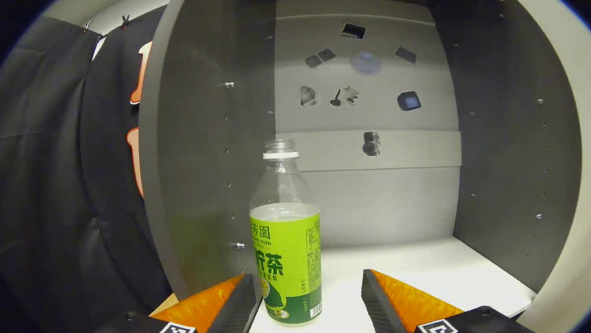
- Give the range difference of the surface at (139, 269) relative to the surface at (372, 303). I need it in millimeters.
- About 573 mm.
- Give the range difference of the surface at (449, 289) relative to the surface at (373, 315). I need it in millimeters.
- About 104 mm.
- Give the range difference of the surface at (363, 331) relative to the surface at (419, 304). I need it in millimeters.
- About 82 mm.
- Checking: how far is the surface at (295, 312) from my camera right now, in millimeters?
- About 177 mm.
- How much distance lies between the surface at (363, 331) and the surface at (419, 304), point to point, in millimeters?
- About 139 mm.
